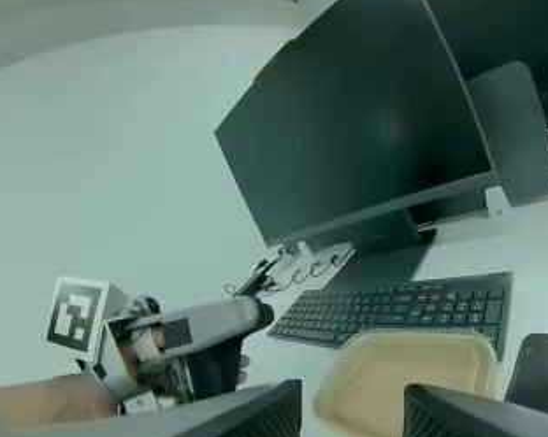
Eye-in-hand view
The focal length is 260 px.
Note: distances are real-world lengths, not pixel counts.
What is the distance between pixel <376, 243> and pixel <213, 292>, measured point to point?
52 in
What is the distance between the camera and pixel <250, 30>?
94 in
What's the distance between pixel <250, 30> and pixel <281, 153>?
99 in
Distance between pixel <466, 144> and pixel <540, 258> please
7 in
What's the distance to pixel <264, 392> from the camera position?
4 in
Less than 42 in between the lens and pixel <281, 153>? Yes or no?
Yes
